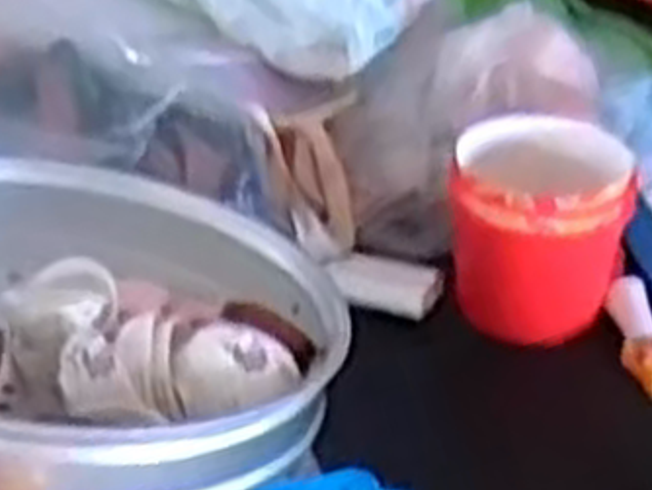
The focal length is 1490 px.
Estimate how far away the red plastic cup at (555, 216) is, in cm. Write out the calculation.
Edge pixels: (540, 113), (540, 345)
Physical size: about 17.2 cm
Size in pixels = 345 - 113 = 232 px
Depth = focal length * physical size / size in pixels = 1490 * 17.2 / 232 = 110.5 cm
